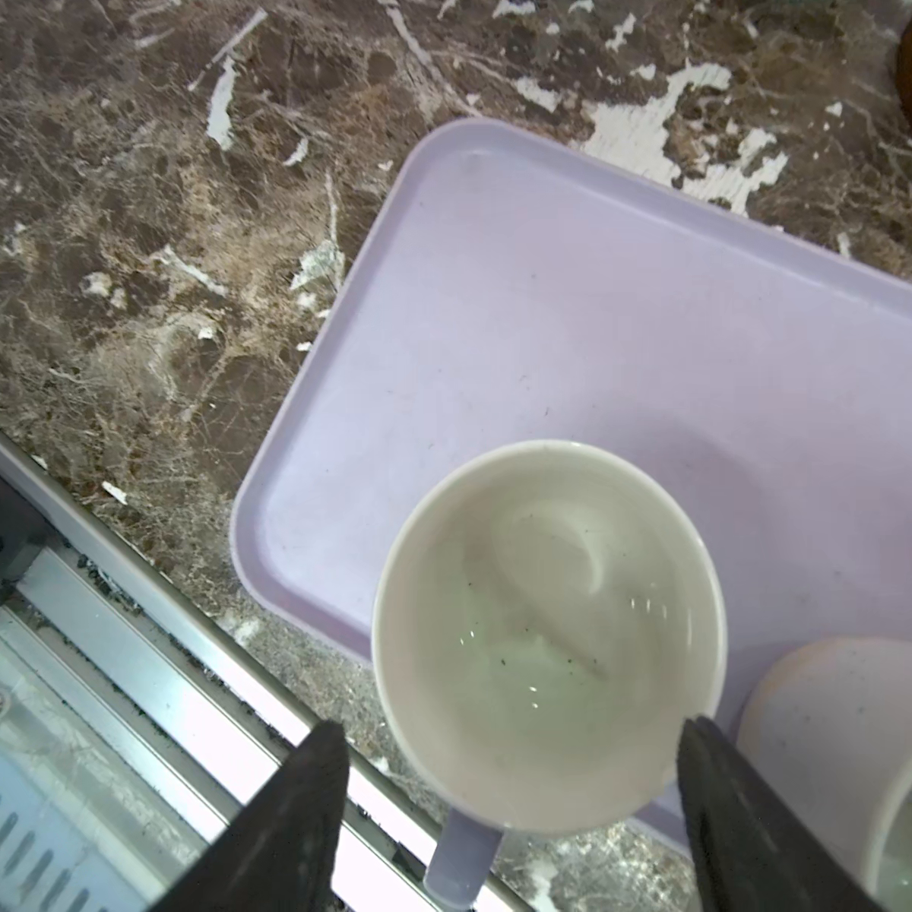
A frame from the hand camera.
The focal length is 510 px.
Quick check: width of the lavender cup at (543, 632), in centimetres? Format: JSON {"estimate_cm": 8.5}
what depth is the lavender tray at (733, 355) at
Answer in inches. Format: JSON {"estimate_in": 8.6}
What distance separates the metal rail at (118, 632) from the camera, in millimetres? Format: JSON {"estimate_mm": 226}
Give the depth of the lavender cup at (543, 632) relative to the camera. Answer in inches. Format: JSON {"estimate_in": 7.8}
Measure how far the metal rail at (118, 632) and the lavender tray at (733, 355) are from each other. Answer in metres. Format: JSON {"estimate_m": 0.291}
